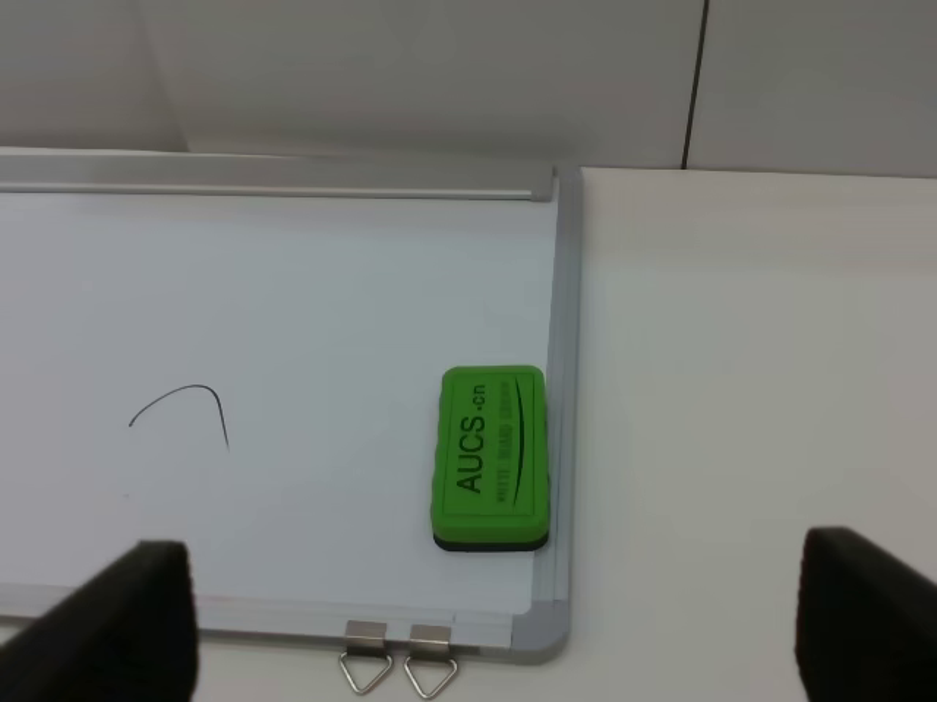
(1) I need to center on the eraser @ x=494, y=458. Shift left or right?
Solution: Looks like right.
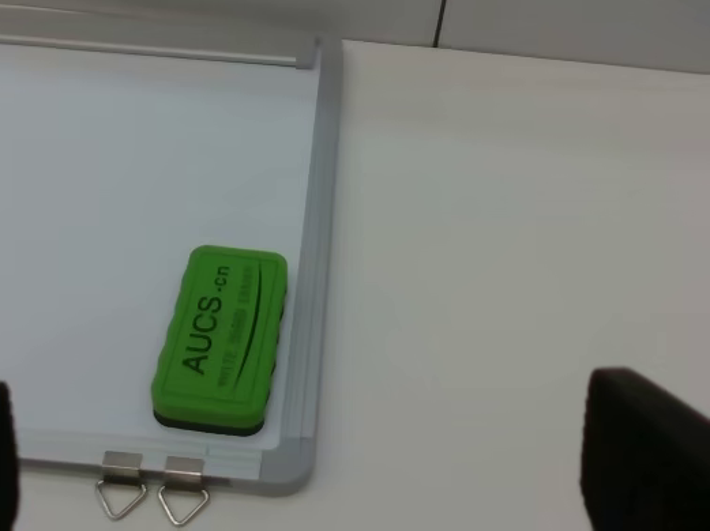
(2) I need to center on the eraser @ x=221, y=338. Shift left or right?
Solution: Looks like left.
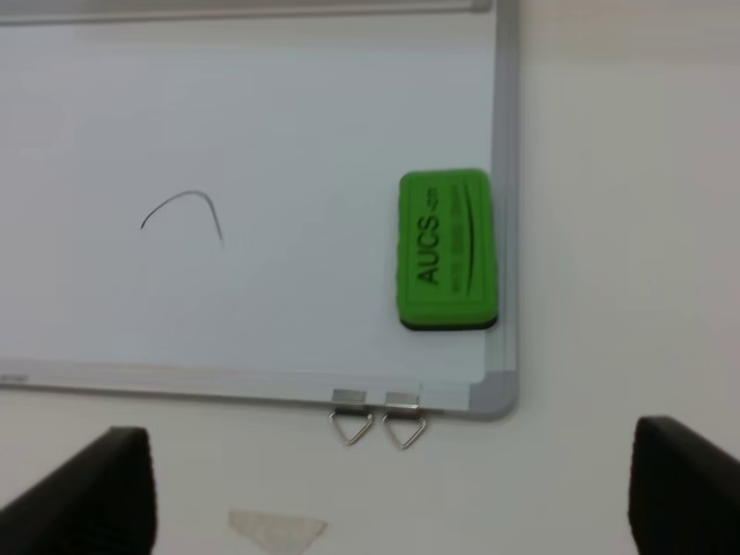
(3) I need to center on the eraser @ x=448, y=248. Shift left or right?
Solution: Looks like right.
